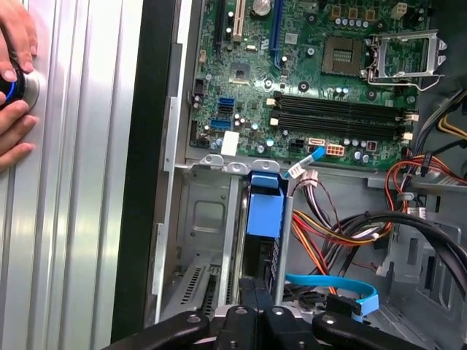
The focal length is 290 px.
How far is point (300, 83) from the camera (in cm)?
31.4
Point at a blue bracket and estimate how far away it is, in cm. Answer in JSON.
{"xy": [266, 197], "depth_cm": 18.2}
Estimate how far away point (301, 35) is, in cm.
31.3
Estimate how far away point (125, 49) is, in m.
0.34
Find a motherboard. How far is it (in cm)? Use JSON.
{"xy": [297, 76], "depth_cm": 31.5}
